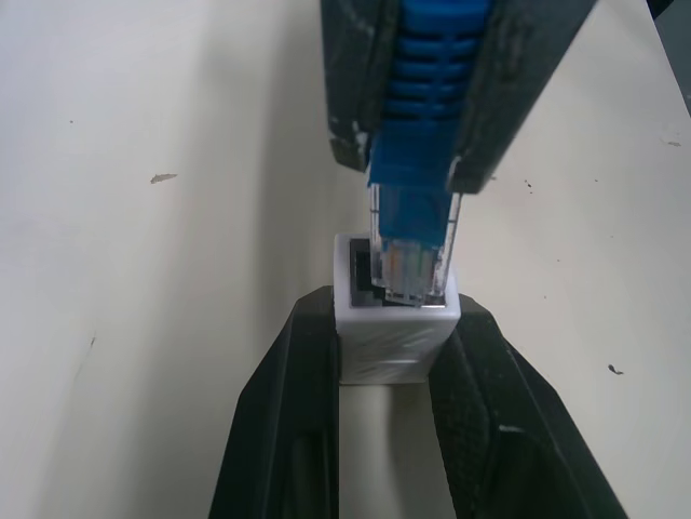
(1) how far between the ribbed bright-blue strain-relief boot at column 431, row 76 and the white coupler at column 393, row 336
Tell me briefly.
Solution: About 4.4cm apart.
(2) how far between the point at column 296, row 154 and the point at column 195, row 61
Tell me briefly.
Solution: About 5.3cm apart.
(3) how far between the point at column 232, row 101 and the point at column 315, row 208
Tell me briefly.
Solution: About 5.0cm apart.
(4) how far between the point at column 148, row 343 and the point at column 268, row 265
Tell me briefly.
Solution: About 3.4cm apart.
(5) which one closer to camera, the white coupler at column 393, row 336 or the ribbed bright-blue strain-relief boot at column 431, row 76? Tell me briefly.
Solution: Looks like the ribbed bright-blue strain-relief boot.
